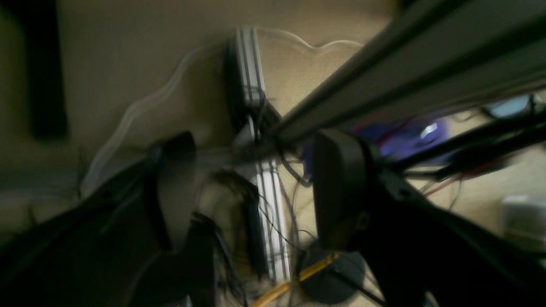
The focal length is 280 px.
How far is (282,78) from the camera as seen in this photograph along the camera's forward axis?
69.8 centimetres

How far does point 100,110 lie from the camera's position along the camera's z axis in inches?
23.57

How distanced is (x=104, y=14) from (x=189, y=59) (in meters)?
0.199

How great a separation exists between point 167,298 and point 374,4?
0.785m

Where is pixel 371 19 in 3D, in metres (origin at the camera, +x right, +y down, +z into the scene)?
(0.247, -0.335, 0.739)

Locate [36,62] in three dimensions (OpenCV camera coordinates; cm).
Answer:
(-49.4, -19.1, 57.6)

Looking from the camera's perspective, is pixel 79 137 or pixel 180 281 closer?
pixel 180 281

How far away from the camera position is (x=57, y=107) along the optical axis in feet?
1.900

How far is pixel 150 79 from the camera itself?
630mm

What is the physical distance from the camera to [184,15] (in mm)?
653

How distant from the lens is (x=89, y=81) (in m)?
0.597

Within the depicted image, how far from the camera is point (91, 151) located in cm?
58.8

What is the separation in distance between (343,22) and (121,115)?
22.55 inches

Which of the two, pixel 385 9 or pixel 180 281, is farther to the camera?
pixel 385 9

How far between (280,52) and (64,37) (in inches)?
18.58

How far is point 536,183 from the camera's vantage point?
869mm

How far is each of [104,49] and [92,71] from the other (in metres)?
0.053

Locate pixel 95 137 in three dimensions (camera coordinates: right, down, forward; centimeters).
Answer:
(-38.0, -3.5, 59.2)

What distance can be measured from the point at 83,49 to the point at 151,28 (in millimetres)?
150

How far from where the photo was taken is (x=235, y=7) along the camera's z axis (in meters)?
0.679
